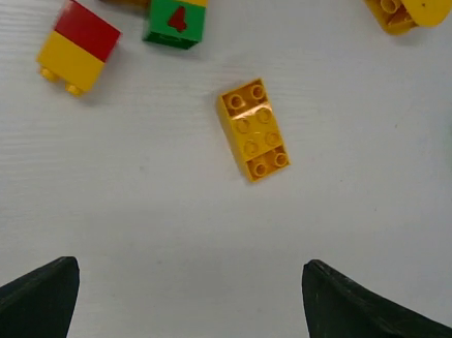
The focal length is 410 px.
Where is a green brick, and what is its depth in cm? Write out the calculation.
Pixel: (175, 26)
Endpoints: (149, 18), (203, 29)
Span in the image = √((203 - 149)² + (29 - 18)²) = 55 px
True span ≈ 3.2 cm
Depth = focal length · true span / span in the image = 410 · 3.2 / 55 = 23.9 cm
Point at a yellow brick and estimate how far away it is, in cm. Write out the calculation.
Pixel: (245, 114)
Endpoints: (236, 89), (268, 174)
Span in the image = √((268 - 236)² + (174 - 89)²) = 91 px
True span ≈ 6.2 cm
Depth = focal length · true span / span in the image = 410 · 6.2 / 91 = 27.9 cm
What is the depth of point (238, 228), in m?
0.306
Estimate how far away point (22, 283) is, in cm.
11.4
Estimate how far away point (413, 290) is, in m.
0.372
